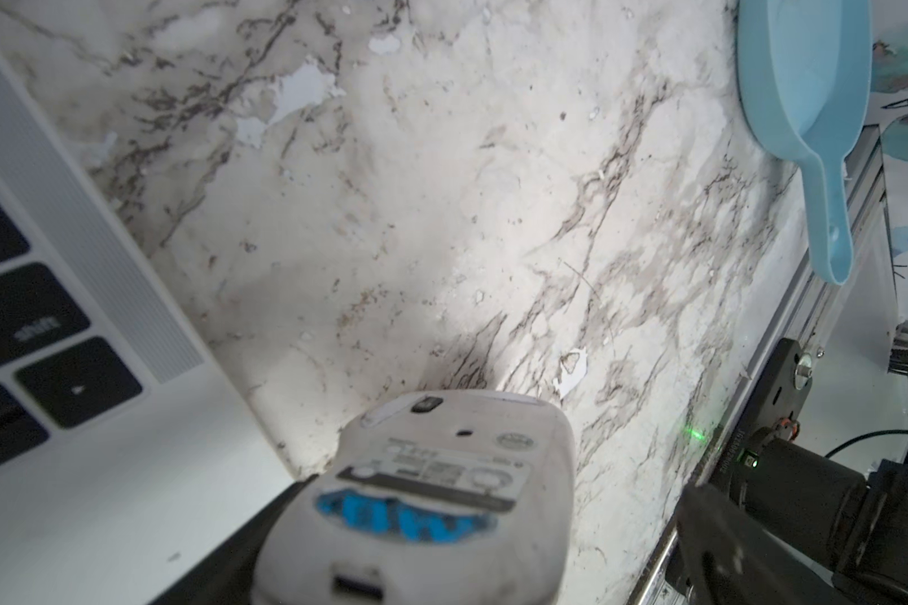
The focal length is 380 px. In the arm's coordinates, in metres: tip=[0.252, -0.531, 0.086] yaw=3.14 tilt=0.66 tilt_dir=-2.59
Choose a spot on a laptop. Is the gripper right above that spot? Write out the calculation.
Laptop: pixel (117, 462)
Spot straight below the gripper: (410, 405)
Gap right in the image: about -0.082 m
Gap up in the image: about 0.007 m (measured parallel to the ground, though from here the point appears below the landing spot)
Image right, in the arm's axes = (cos(yaw), sin(yaw)) = (cos(3.14), sin(3.14)) = (-1.000, 0.002)
Image up, in the arm's axes = (-sin(yaw), cos(yaw)) = (-0.002, -1.000)
Move = gap right * image right + gap up * image up = -0.082 * (-1.000, 0.002) + 0.007 * (-0.002, -1.000) = (0.082, -0.007) m
Target = tip + move = (0.252, -0.531) + (0.082, -0.007) = (0.334, -0.538) m
Length of the move = sqrt(0.082^2 + (-0.007)^2) = 0.082 m
Lined up (within 0.02 m)? 0.082 >= 0.02, so no
